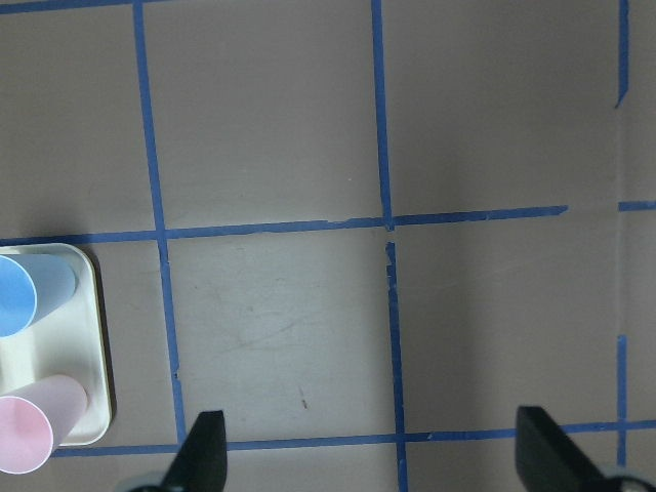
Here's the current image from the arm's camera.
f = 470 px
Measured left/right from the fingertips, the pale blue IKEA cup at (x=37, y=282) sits 28 cm to the left.
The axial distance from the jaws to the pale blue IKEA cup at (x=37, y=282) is 27 cm.
